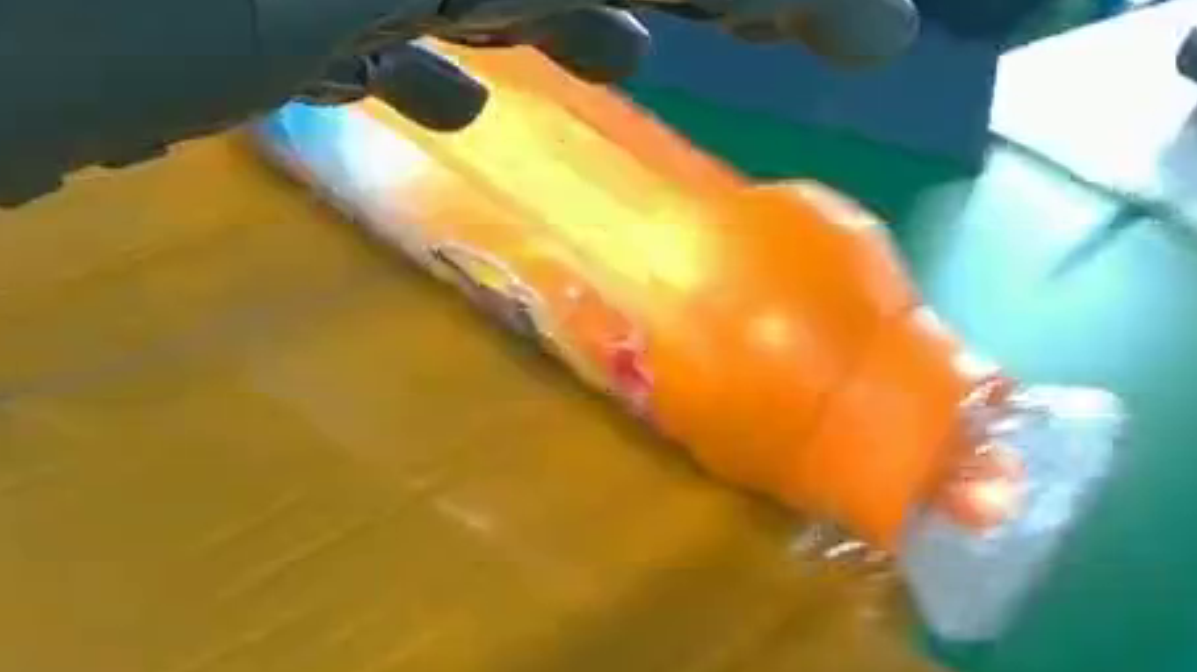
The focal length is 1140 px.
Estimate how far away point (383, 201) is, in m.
0.304
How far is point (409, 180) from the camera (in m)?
0.296
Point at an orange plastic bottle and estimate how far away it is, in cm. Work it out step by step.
Location: (707, 283)
Edges: (614, 397), (767, 182)
Size in pixels = √((767 - 614)² + (397 - 182)²) = 264 px
True size ≈ 6.3 cm
Depth = focal length · true size / size in pixels = 1140 · 6.3 / 264 = 27.2 cm
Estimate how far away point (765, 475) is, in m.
0.257
